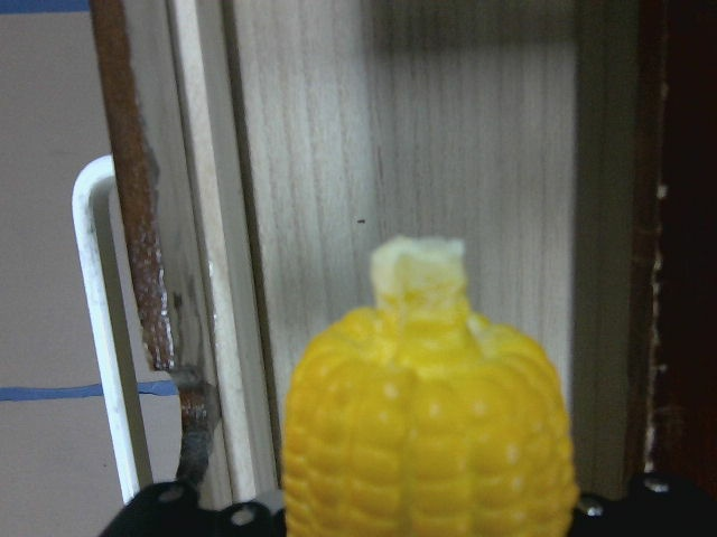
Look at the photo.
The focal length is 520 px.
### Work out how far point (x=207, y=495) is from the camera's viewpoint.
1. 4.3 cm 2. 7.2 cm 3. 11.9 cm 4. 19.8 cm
3

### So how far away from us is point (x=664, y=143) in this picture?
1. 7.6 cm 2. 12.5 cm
2

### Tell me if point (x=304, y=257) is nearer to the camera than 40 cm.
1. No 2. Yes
2

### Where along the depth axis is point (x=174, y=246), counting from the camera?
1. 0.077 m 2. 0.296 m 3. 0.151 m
3

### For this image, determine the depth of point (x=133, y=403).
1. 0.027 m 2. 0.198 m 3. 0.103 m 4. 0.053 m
2

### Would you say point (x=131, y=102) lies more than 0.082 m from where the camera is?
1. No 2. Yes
2

